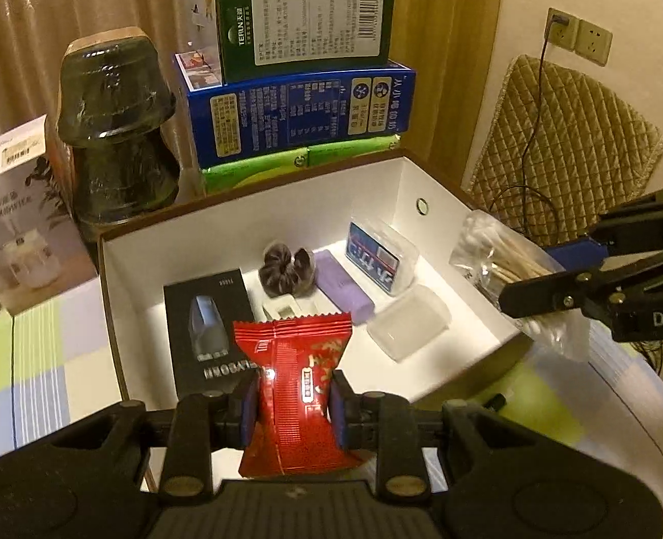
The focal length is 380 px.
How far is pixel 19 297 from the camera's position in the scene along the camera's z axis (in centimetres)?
33.9

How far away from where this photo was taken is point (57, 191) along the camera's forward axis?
1.016ft

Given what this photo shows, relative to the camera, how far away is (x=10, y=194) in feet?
0.894

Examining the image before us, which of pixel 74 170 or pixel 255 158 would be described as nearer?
pixel 74 170

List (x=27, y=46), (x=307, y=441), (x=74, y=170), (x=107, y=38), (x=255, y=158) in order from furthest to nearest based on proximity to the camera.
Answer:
(x=27, y=46) > (x=255, y=158) > (x=74, y=170) > (x=107, y=38) > (x=307, y=441)

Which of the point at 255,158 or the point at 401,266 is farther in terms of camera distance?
the point at 255,158

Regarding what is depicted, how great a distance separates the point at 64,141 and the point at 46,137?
0.045 m

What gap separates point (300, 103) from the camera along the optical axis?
0.401 m

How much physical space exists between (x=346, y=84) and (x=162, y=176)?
233mm

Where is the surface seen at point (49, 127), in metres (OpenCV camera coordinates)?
(-0.315, -0.168, 0.321)

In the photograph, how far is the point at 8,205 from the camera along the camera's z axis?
0.907 ft

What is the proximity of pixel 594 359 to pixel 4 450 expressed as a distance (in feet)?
2.155

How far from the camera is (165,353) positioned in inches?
13.53

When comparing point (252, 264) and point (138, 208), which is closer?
point (138, 208)

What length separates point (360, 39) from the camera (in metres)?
0.378

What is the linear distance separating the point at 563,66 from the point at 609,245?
2.653ft

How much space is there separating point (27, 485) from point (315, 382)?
0.107 metres

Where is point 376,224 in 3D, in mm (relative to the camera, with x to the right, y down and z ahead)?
(50, -50, 417)

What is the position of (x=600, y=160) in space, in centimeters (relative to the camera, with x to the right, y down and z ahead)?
(60.6, -24.6, 66.8)

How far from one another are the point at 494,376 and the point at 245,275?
0.926 ft

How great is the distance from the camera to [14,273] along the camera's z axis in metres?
0.319

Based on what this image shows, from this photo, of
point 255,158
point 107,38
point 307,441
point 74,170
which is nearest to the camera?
point 307,441

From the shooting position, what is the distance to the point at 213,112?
1.198 feet
